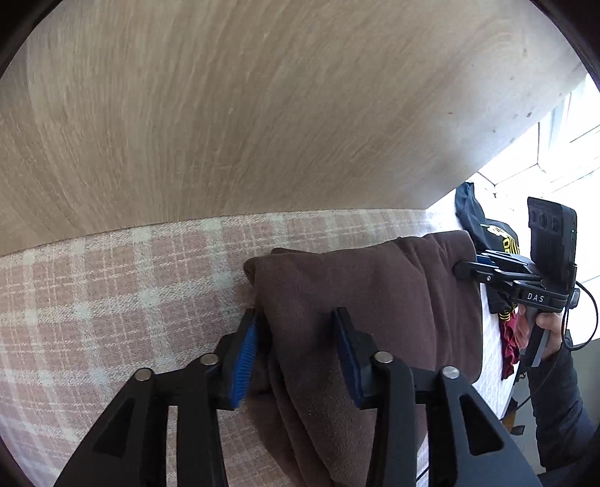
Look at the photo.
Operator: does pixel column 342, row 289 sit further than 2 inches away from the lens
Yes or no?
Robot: yes
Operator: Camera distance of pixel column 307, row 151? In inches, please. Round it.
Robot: ~3 inches
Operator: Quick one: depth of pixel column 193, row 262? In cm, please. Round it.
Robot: ~10 centimetres
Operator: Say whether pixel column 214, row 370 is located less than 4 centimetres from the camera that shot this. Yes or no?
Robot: no
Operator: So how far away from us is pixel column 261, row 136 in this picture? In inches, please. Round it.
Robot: ~3 inches
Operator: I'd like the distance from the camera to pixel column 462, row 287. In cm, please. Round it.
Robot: ~17 centimetres
